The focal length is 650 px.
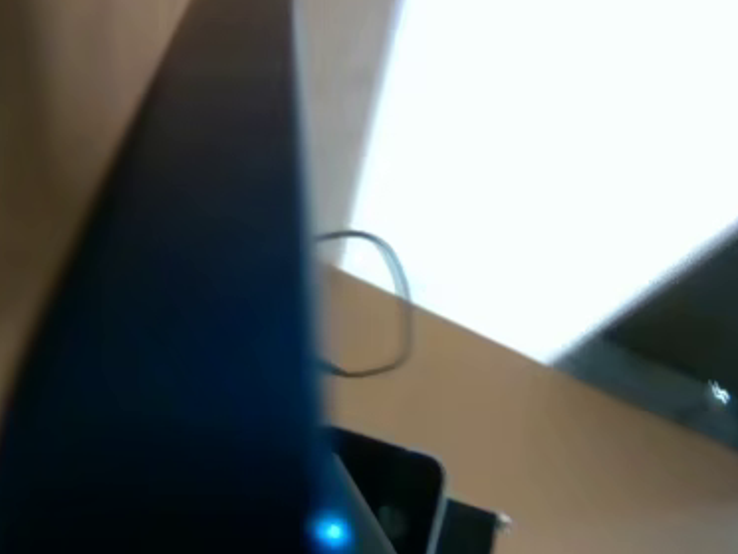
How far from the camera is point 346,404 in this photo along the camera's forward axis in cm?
97.7

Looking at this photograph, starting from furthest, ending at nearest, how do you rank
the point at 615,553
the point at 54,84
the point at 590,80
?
the point at 615,553 > the point at 590,80 > the point at 54,84

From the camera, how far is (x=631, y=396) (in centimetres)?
105.2

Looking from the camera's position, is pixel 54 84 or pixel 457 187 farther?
pixel 457 187

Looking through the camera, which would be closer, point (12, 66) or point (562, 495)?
point (12, 66)

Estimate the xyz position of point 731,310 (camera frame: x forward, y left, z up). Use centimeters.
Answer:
(95.2, -48.3, -4.5)

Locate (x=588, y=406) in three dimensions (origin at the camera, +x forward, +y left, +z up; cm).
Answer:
(102.8, -32.2, -19.3)

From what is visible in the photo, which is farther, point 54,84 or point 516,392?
point 516,392

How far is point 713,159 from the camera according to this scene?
596 mm

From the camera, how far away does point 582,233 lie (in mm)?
749

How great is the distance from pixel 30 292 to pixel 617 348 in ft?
3.300

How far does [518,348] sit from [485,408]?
0.368 feet

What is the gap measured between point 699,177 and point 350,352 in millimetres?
551

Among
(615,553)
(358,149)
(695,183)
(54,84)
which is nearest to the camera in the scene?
(54,84)

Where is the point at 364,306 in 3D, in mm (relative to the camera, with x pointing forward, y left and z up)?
(1047, 12, -47)

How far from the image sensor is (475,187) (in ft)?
2.476

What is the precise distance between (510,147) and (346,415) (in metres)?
0.480

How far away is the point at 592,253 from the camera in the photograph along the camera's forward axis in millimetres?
775

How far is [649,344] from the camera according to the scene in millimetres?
1093

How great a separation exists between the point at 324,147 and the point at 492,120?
18.6 centimetres

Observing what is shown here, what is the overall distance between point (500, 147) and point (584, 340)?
1.250 feet

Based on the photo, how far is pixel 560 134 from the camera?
63.6 centimetres

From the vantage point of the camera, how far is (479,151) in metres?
0.702
